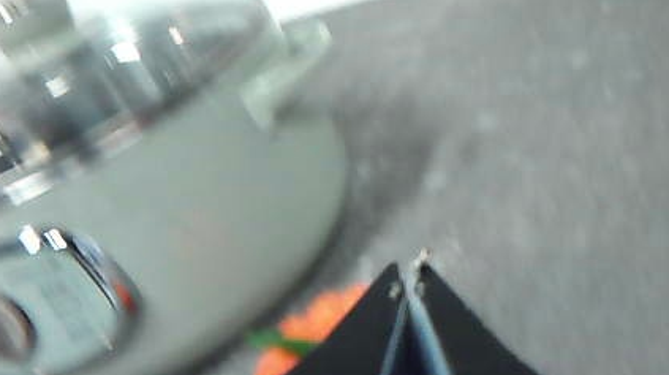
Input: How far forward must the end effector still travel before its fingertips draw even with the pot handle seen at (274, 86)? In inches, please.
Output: ~8.9 inches
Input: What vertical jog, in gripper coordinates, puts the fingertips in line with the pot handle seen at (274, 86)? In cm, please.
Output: 2.9 centimetres down
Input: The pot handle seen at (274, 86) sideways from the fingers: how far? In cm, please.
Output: 6.6 centimetres to the left
